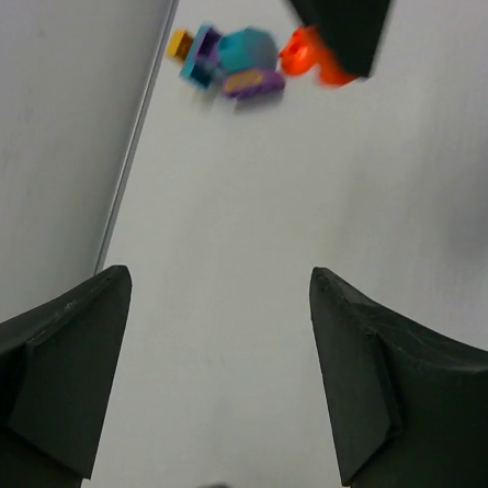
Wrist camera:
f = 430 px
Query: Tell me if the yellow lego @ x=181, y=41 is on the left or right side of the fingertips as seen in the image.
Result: left
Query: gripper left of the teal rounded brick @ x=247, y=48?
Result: yes
